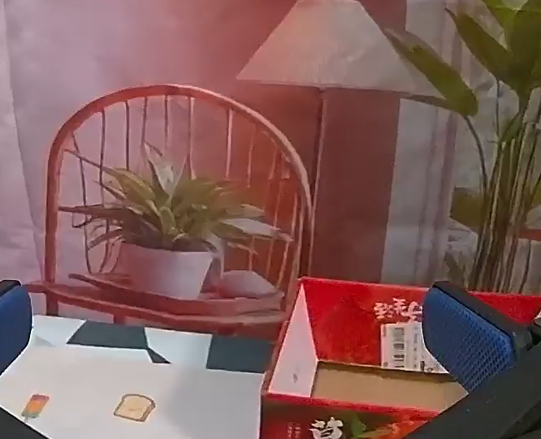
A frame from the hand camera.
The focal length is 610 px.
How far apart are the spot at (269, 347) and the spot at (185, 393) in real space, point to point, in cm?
14.8 cm.

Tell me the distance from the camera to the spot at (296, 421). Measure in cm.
50.9 cm.

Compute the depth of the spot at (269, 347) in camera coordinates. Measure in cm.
80.1 cm.

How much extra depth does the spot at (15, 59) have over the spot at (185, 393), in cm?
12.7 cm.

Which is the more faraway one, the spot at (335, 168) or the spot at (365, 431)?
The spot at (335, 168).

